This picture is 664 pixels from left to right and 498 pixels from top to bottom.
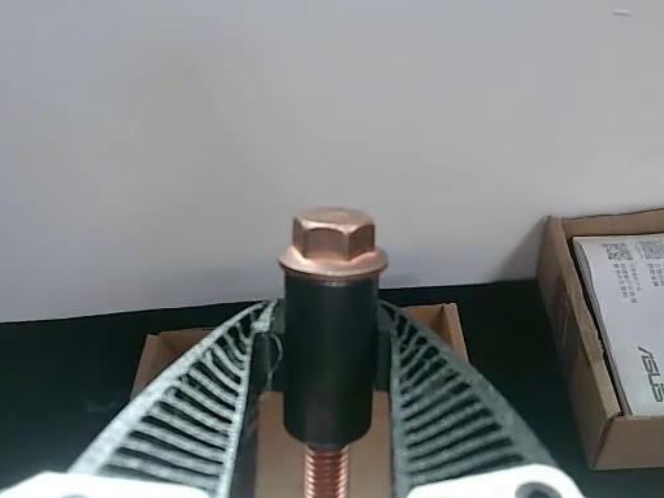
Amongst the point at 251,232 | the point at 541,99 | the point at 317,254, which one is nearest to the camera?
the point at 317,254

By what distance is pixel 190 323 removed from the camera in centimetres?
35.4

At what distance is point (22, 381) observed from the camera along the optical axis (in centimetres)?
34.7

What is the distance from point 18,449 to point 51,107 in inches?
7.34

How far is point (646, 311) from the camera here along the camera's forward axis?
0.849ft

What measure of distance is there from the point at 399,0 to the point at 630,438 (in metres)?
0.190

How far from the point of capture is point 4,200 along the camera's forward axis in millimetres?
285

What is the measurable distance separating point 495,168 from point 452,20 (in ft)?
0.248

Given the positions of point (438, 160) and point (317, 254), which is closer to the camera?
point (317, 254)

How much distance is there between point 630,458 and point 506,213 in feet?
0.384

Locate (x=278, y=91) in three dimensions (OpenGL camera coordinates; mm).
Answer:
(-22, 64, -238)

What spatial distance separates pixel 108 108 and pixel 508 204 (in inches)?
7.30

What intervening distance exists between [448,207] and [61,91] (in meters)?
0.178

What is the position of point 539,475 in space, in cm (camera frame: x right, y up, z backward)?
(2.8, -3.0, -8.1)

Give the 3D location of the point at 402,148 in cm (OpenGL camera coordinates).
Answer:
(3.1, 4.4, -25.8)

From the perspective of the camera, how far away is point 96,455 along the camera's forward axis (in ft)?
0.283

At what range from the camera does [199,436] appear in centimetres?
9.1

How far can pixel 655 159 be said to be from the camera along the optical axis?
0.849 feet

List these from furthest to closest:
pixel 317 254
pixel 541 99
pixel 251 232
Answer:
pixel 251 232 → pixel 541 99 → pixel 317 254

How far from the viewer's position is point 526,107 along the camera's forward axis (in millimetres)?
241

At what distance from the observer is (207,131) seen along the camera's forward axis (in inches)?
9.98

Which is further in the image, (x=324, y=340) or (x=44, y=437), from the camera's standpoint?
(x=44, y=437)

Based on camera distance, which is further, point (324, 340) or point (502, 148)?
point (502, 148)
